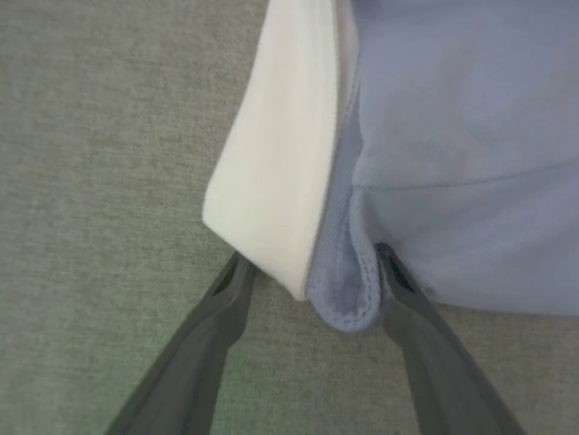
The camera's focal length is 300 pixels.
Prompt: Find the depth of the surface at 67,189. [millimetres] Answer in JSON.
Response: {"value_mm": 98}

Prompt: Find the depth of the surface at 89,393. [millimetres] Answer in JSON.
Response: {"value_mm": 92}

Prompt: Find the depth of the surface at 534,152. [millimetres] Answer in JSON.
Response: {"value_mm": 92}

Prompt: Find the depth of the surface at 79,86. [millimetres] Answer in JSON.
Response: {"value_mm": 103}

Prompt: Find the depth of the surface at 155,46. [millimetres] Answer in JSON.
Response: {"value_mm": 105}

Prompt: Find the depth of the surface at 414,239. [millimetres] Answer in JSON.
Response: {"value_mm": 93}

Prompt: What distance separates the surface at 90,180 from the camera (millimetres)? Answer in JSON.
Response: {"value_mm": 98}

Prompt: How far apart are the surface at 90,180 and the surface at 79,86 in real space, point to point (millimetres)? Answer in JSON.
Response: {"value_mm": 32}

